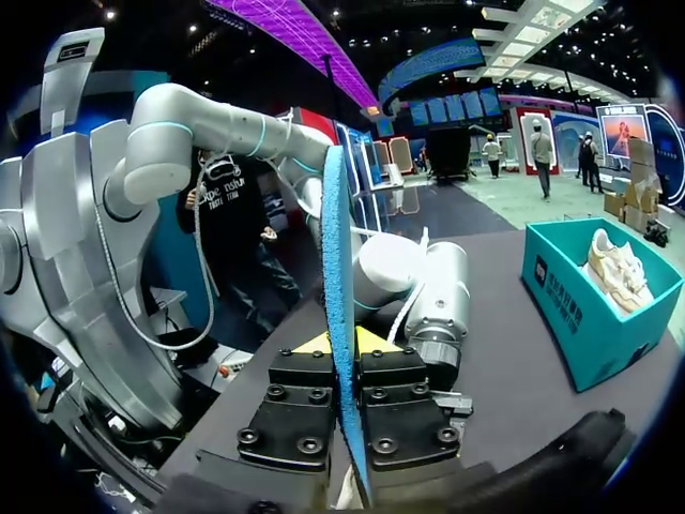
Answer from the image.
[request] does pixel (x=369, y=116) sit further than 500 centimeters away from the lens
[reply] Yes.
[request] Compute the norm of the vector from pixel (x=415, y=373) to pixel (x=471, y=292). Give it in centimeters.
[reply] They're about 48.8 centimeters apart.
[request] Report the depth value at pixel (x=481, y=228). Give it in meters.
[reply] Looks like 2.909 meters.
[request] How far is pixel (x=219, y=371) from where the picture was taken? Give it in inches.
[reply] 24.4 inches from the camera.
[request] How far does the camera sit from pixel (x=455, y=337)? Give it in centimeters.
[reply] I'd estimate 26.5 centimeters.
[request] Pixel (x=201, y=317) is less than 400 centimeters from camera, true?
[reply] Yes.
